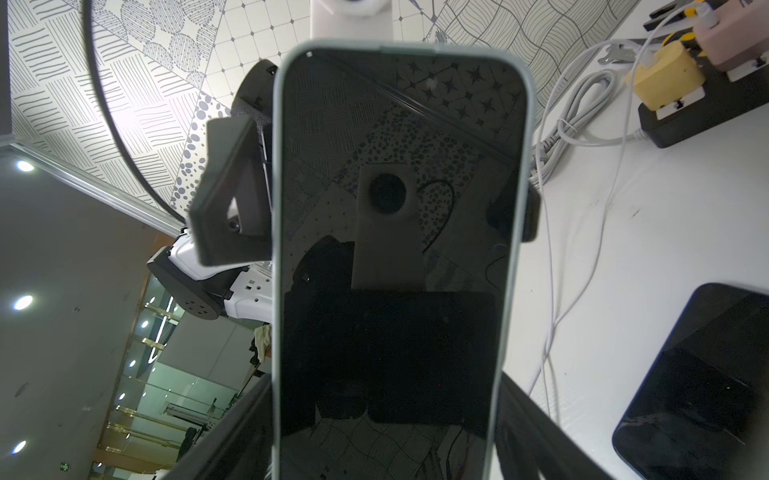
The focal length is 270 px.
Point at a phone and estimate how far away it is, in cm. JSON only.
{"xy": [401, 129], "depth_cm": 7.8}
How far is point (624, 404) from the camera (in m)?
0.227
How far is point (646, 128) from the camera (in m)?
0.292
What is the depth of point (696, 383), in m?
0.193
